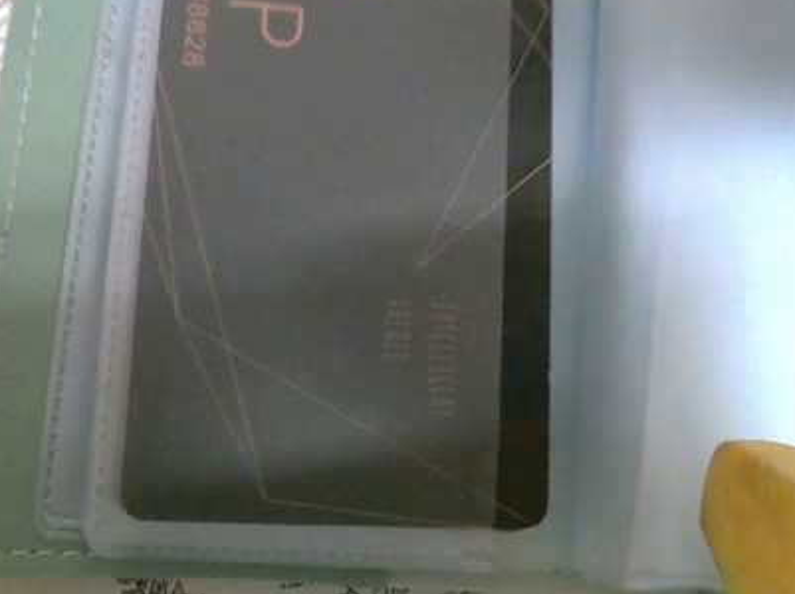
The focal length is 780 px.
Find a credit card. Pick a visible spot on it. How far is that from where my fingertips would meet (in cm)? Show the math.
Where the fingertips would meet: pixel (323, 481), depth ≈ 9.4 cm
Credit card: pixel (338, 361), depth ≈ 9.9 cm
Forward = object depth - fingertip depth = 9.9 - 9.4 = 0.5 cm
Right of the fingertips ≈ 0.2 cm
Down from the fingertips ≈ -1.4 cm
Distance = sqrt(forward^2 + right^2 + down^2) = sqrt(0.5^2 + 0.2^2 + (-1.4)^2) = 1.5 cm
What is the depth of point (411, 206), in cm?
10.2
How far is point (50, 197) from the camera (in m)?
0.098
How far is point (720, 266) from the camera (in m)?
0.101
